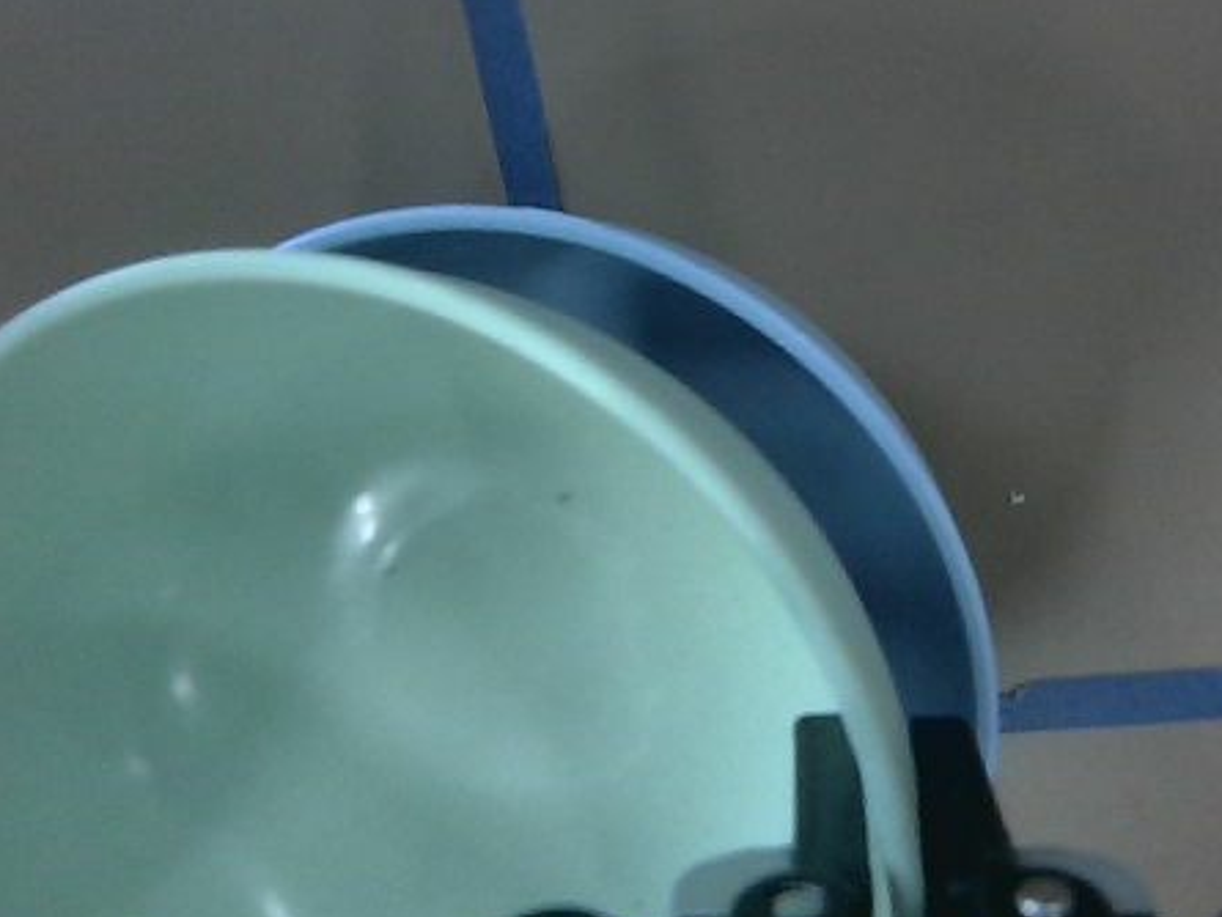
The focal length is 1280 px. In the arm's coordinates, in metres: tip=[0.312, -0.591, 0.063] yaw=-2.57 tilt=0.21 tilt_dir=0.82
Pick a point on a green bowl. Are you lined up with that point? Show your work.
Green bowl: pixel (358, 624)
Going straight down, the gripper lands at: (935, 598)
Gap right in the picture ≈ -0.087 m
Gap up in the picture ≈ 0.007 m, ignoring height (the point only appears below the landing spot because of the viewpoint)
Picture right, in the arm's axes = (cos(yaw), sin(yaw)) = (cos(-2.57), sin(-2.57)) = (-0.841, -0.541)
Picture up, in the arm's axes = (-sin(yaw), cos(yaw)) = (0.541, -0.841)
Move = gap right × picture right + gap up × picture up = -0.087 × (-0.841, -0.541) + 0.007 × (0.541, -0.841) = (0.077, 0.041) m
Target = tip + move = (0.312, -0.591) + (0.077, 0.041) = (0.389, -0.550) m
Distance to move = √(0.077² + 0.041²) = 0.087 m
Lined up (within 0.02 m)? 0.087 ≥ 0.02, so no
